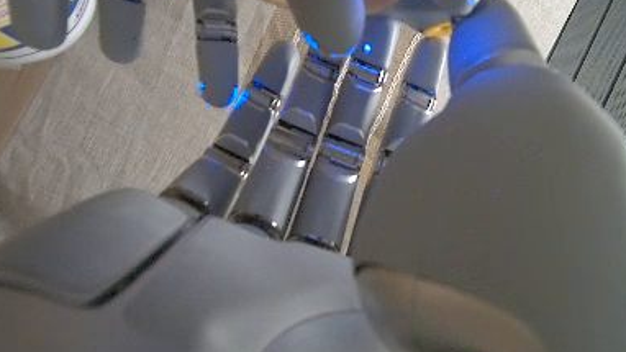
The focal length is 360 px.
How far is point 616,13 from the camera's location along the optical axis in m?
1.455

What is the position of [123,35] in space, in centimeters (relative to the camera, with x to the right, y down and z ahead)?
(-7.3, -5.2, 15.5)

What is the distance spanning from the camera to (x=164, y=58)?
25.22 inches

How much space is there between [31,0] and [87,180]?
583 mm

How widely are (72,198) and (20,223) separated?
0.079 m

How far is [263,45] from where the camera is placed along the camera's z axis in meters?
0.680

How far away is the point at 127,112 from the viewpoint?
641 millimetres

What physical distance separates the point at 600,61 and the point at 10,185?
6.498 ft

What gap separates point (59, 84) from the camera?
0.611 m

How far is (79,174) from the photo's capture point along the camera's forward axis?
639 mm

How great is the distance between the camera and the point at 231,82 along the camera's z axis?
0.149 m

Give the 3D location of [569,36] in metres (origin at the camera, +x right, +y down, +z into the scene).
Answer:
(1.300, -0.651, 1.643)

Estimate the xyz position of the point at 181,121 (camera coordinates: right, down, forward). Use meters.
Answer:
(-0.221, -0.088, 0.665)

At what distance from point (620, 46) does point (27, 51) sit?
76.48 inches

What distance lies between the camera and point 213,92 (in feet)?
0.494

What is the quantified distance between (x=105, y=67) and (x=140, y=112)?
3.04 inches

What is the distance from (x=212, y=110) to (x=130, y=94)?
0.124m

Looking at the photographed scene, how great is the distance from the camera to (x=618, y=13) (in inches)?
57.01
